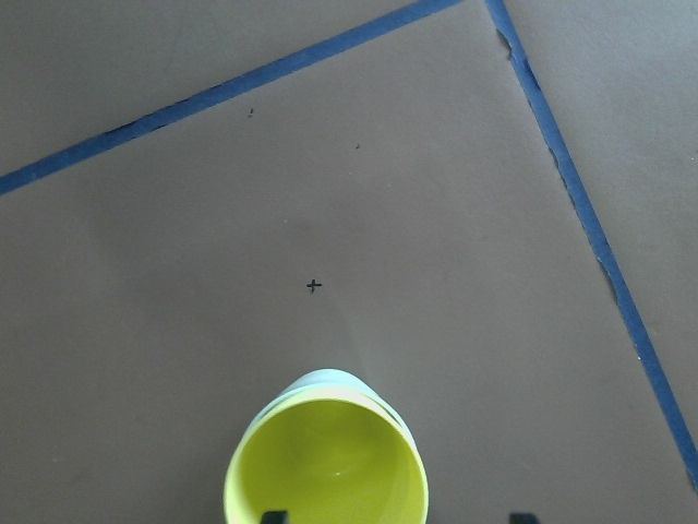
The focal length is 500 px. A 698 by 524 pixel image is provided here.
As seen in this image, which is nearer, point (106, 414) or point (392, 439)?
point (392, 439)

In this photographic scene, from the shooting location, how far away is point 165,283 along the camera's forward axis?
11.33 inches

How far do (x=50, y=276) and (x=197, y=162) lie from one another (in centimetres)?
10.5

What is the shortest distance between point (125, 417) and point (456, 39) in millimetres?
289

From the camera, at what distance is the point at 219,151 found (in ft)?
0.951

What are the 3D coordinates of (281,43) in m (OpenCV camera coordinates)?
(-0.040, -0.126, 0.292)

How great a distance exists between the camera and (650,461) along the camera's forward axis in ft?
0.975

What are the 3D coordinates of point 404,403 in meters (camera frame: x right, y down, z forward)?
(0.031, 0.083, 0.292)

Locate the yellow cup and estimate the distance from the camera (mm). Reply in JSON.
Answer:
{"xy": [324, 469], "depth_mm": 274}

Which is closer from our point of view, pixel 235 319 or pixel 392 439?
pixel 392 439

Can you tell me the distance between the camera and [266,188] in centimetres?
29.1

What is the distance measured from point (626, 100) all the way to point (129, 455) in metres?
0.356

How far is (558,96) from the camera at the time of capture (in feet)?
0.978

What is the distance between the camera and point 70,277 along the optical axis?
0.286 m

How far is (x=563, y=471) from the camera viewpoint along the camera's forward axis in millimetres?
295

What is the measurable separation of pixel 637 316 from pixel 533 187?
98 millimetres

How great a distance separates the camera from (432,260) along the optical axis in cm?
29.4
